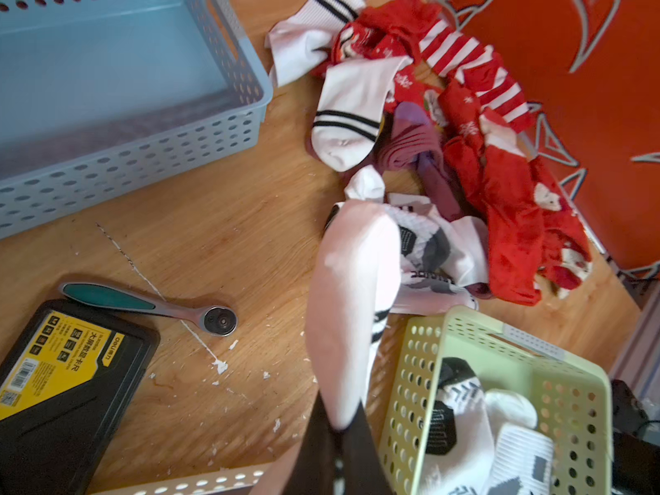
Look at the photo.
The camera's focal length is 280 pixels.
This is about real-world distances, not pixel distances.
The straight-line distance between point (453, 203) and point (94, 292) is 39.2 centimeters.
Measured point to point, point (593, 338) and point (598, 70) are 37.9 centimeters apart.
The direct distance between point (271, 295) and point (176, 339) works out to 9.3 centimeters.
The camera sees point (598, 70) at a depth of 40.4 centimeters.
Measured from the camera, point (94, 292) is 24.4 centimeters away.
